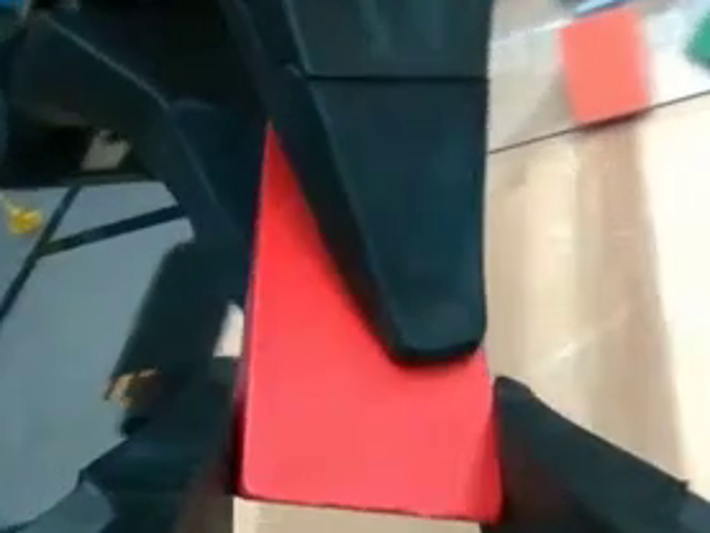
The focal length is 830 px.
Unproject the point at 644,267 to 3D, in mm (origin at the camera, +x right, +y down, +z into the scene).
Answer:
(98, 0, 292)

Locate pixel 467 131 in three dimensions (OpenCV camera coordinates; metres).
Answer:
(0.014, -0.017, 0.104)

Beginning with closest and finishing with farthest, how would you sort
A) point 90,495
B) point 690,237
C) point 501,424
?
point 90,495 < point 501,424 < point 690,237

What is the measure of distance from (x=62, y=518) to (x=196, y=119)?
0.237ft

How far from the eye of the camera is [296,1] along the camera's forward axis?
0.097 meters

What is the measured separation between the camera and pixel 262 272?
0.103 meters

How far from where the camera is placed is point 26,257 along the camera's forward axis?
244.2cm

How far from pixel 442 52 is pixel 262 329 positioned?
1.61 inches

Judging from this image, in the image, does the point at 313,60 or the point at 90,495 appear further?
the point at 313,60

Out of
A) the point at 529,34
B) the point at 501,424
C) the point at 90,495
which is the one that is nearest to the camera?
the point at 90,495

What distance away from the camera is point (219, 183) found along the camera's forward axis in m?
0.121

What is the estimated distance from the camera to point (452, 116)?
0.341 ft

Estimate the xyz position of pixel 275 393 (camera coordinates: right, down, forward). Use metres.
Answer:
(-0.009, 0.015, 0.097)

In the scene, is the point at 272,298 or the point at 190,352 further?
the point at 190,352

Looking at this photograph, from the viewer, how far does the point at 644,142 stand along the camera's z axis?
0.335 m

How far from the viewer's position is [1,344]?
2.167 metres

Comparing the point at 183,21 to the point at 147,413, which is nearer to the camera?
the point at 183,21

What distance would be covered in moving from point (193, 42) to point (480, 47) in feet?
0.161

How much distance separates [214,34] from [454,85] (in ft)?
0.155

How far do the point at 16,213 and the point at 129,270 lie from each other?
0.825 metres

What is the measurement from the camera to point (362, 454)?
0.312 ft

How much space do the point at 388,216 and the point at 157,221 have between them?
87.58 inches

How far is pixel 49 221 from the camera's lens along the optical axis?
2580mm
